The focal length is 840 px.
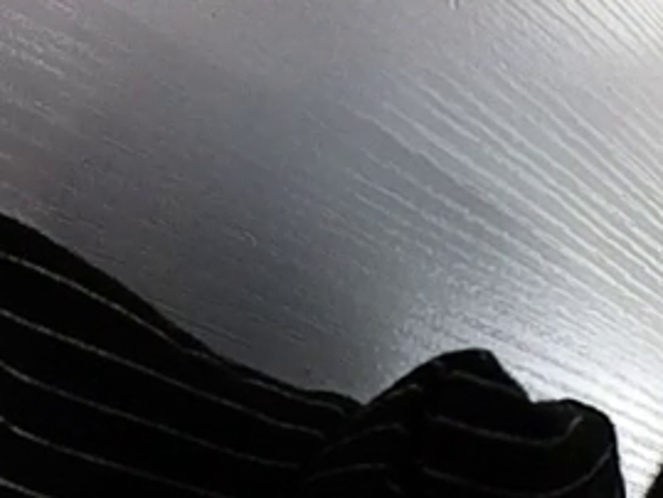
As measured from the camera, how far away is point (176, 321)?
106 mm

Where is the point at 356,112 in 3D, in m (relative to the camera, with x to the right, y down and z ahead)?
(0.004, -0.022, 0.135)

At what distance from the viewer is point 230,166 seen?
116 millimetres

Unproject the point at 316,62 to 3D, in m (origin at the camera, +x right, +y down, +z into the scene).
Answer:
(-0.003, -0.029, 0.130)

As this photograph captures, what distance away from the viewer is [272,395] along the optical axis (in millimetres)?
105

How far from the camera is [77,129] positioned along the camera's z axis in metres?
0.101

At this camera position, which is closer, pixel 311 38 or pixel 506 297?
pixel 311 38

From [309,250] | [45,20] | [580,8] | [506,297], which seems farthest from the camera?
[580,8]

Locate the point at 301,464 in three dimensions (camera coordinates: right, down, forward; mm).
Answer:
(-4, 27, 105)

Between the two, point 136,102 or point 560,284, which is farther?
point 560,284

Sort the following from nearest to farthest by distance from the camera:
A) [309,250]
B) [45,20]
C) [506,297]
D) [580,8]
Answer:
[45,20], [309,250], [506,297], [580,8]

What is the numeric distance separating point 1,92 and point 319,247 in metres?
0.052

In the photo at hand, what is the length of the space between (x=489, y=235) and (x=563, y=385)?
0.118 ft

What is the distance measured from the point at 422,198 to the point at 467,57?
34 mm

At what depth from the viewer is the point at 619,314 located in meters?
0.183

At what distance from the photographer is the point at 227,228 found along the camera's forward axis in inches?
4.48

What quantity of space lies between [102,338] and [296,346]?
0.033 m

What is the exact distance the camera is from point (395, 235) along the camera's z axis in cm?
13.6

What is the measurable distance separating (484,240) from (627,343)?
55 millimetres

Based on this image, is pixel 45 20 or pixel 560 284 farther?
pixel 560 284

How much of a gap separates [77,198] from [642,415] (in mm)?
141

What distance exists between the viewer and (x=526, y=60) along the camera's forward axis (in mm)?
173

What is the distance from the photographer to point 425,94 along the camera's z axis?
14.8cm
